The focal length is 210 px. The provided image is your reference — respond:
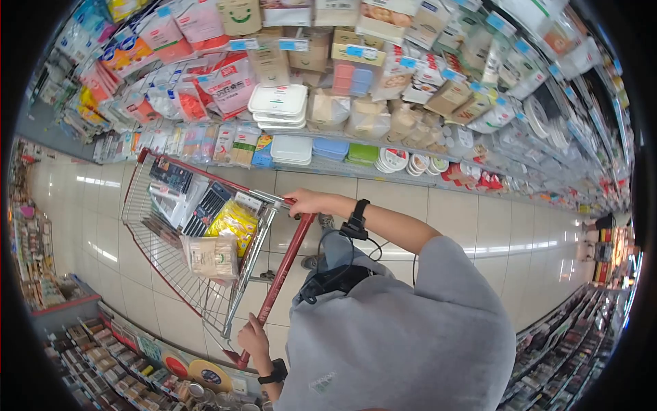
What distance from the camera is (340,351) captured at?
25.0 cm

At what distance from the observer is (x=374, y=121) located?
2.871 feet

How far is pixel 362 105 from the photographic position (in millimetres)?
872

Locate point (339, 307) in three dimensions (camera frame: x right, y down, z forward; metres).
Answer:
(0.022, 0.208, 0.368)

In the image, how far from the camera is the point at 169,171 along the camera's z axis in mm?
766

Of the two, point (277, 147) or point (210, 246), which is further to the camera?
point (277, 147)

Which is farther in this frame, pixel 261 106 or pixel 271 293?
pixel 261 106

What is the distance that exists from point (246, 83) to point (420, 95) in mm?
753

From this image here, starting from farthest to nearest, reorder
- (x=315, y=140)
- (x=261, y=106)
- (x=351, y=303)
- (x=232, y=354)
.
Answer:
(x=315, y=140) → (x=261, y=106) → (x=232, y=354) → (x=351, y=303)

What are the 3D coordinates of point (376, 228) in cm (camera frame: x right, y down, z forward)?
(10.5, 6.1, 44.6)

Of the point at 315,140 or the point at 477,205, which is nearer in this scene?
the point at 315,140

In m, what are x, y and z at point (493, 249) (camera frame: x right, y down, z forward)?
(1.685, 0.509, 1.613)

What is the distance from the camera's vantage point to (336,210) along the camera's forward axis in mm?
474

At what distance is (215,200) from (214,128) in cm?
75.6

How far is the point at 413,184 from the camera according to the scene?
1.530 metres

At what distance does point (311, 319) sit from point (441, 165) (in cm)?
132.6

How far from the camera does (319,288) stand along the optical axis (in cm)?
49.2

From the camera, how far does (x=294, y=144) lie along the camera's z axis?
1220 mm

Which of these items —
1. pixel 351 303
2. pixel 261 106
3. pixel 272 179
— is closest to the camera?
pixel 351 303

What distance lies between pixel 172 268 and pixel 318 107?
37.80 inches

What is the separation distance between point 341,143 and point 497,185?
1300 mm

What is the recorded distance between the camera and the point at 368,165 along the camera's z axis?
1.362m

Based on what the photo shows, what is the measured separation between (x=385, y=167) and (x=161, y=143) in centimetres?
174.8
